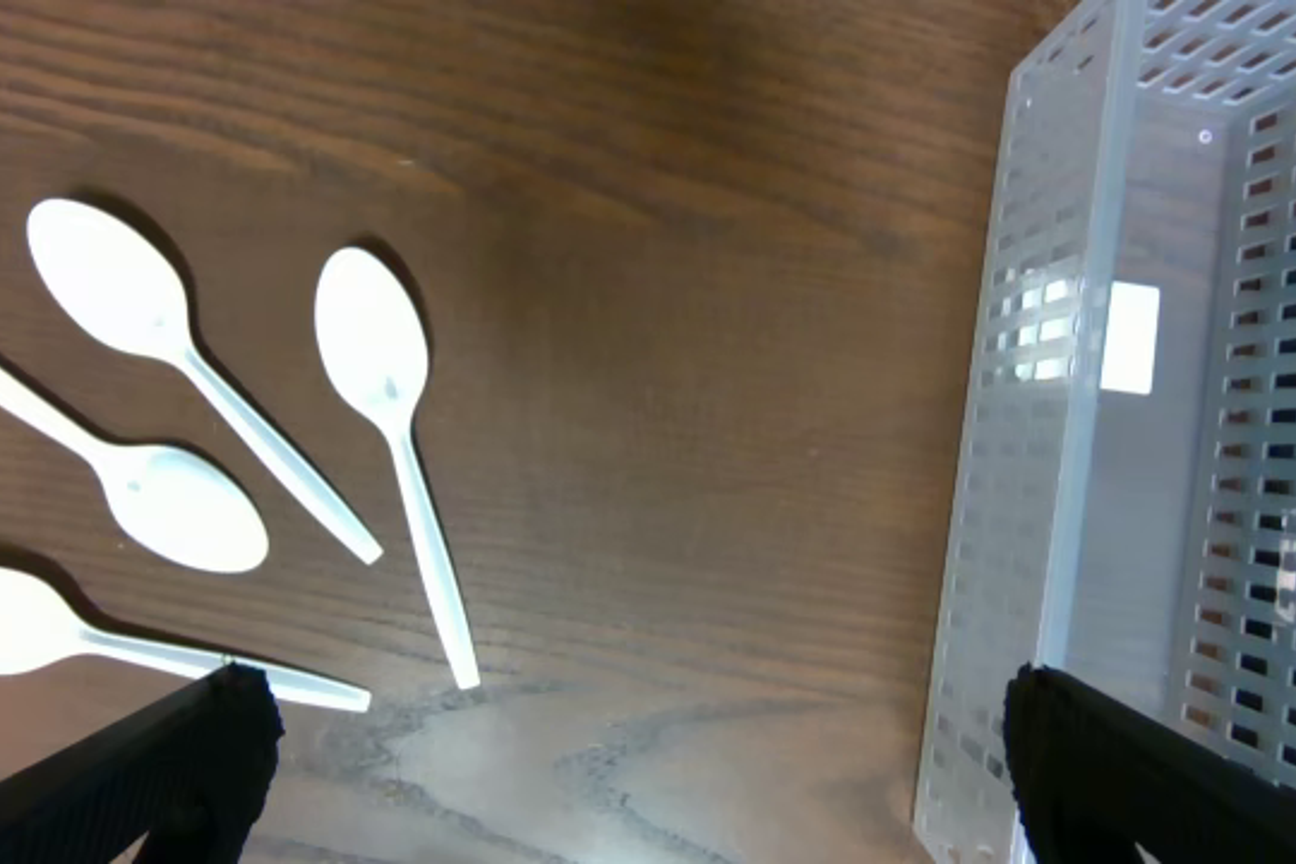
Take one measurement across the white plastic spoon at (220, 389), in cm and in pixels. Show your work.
Real span ≈ 17.3 cm
Edges: (36, 205), (381, 550)
Span in the image = sqrt((381 - 36)^2 + (550 - 205)^2) = 488 px
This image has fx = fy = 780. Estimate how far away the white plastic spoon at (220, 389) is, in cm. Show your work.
Distance from the camera = focal length * real span / span in the image = 780 * 17.3 / 488 = 27.7 cm
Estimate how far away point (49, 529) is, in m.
0.281
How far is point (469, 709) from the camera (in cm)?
29.7
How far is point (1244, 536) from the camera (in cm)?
30.5
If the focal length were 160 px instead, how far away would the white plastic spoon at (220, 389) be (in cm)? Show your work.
Distance from the camera = focal length * real span / span in the image = 160 * 17.3 / 488 = 5.7 cm
